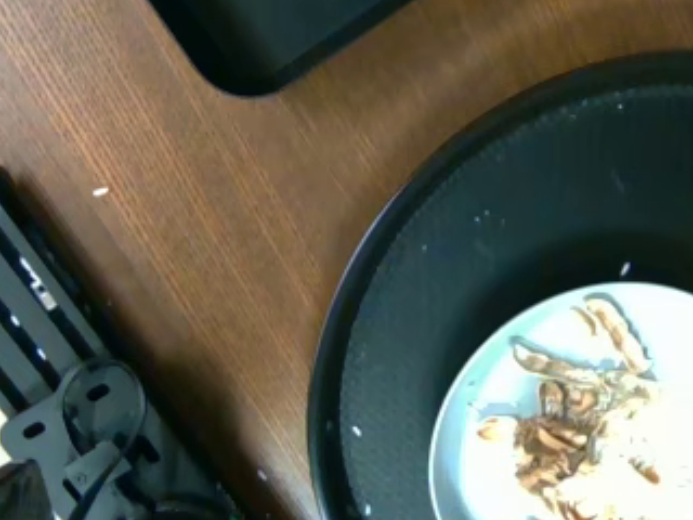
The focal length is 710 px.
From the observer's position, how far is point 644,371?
0.358m

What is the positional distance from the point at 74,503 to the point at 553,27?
32.1cm

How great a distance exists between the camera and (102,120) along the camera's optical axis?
0.332m

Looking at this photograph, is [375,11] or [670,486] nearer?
[375,11]

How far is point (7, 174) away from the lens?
33.6 centimetres

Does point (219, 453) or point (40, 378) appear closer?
point (40, 378)

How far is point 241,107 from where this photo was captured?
13.05 inches

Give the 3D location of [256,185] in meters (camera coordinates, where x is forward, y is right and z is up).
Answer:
(0.340, -0.042, 0.036)

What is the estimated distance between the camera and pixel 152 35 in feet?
1.062

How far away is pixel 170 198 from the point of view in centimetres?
34.0

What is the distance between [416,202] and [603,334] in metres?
0.119

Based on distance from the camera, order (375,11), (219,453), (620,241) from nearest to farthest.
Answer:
(375,11) < (620,241) < (219,453)

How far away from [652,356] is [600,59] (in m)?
0.154

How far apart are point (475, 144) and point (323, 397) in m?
0.143

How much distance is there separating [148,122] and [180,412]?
14.5cm

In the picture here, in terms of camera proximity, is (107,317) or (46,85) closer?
(46,85)

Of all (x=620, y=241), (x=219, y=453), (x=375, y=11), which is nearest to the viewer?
(x=375, y=11)

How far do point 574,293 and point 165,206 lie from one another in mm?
203

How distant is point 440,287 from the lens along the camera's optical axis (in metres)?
0.350

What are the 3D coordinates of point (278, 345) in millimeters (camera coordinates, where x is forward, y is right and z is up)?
(357, -33, -43)

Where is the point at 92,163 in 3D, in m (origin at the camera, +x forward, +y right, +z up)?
(0.336, -0.118, 0.045)

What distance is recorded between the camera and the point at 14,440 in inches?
13.20

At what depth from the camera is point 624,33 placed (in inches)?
12.85
